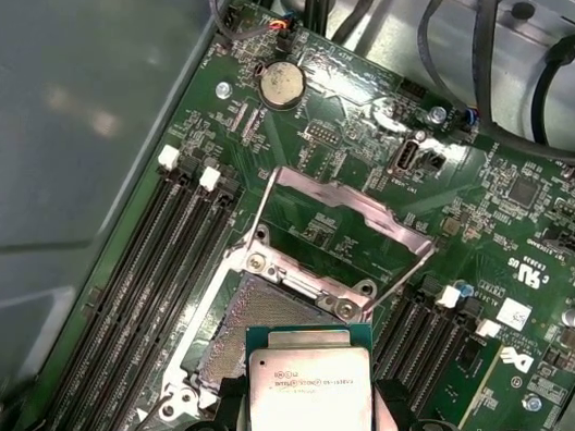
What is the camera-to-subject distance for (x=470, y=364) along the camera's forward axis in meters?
0.19

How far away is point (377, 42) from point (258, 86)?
6.6 cm

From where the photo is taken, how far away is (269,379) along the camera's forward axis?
14.4cm

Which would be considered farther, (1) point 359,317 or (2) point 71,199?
(1) point 359,317

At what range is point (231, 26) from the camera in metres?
0.20

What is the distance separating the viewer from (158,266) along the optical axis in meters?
0.20

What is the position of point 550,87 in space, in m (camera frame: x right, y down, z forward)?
(0.129, -0.063, 0.211)

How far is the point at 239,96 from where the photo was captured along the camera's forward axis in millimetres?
204

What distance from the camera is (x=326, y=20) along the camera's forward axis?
0.22 m

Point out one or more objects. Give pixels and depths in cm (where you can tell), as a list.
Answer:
- cpu cover (352, 200)
- green motherboard (503, 232): 20.0 cm

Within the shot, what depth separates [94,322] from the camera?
0.20 m

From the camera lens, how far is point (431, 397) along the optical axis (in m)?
0.20

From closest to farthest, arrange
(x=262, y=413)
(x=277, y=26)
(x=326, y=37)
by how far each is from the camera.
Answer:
(x=262, y=413), (x=277, y=26), (x=326, y=37)

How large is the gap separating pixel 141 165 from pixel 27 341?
0.09 meters

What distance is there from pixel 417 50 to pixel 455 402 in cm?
17.0

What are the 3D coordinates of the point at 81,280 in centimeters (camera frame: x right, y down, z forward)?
(-9.7, 3.1, 20.1)

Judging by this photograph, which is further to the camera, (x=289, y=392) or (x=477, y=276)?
(x=477, y=276)

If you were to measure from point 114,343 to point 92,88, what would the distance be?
0.12m
